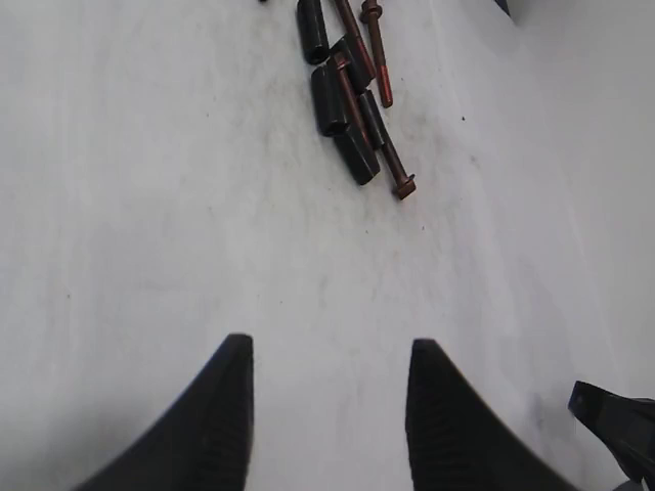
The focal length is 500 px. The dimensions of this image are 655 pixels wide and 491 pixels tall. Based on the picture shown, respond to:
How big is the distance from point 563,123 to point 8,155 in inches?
25.20

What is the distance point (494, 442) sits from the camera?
82 mm

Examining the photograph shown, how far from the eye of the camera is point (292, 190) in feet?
0.786

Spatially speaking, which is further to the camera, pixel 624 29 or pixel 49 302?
pixel 624 29

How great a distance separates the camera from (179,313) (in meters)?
0.176

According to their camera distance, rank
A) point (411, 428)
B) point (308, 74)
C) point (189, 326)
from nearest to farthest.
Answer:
point (411, 428), point (189, 326), point (308, 74)

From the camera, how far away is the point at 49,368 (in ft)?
0.467

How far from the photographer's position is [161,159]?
19.1 centimetres

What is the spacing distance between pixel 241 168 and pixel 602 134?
545 millimetres

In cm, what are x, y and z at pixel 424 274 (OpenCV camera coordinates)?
(5.9, 3.1, 30.9)

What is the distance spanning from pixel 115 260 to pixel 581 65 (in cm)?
65.5

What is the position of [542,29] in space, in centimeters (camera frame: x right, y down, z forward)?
(29.0, -26.3, 69.0)

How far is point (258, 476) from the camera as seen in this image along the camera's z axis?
177 mm

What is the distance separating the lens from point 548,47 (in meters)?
0.680

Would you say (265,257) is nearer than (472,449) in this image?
No

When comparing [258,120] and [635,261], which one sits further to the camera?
[635,261]

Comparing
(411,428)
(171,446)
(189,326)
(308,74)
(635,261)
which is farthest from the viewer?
(635,261)

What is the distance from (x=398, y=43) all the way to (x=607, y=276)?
37.8cm

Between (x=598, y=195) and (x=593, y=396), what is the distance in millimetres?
334

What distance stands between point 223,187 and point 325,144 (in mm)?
80

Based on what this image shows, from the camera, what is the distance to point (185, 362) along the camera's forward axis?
17.1 cm

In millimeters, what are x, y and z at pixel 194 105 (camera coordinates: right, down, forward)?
(-56, -49, 212)

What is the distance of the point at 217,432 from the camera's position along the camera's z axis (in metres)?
0.085
